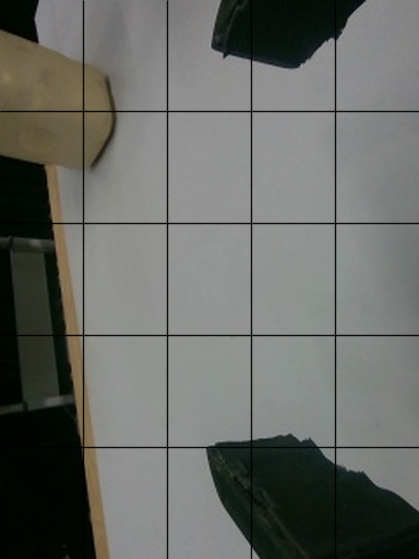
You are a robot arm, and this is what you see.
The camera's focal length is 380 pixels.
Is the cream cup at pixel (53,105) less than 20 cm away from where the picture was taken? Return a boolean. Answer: False
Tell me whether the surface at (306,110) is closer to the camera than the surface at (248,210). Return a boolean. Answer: True
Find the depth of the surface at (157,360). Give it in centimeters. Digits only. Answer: 29.8
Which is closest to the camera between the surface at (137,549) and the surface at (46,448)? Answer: surface at (137,549)
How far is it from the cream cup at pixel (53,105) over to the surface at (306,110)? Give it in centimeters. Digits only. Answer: 23.7
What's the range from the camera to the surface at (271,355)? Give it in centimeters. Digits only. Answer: 20.6
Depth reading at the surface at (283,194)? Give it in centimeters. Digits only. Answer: 20.3
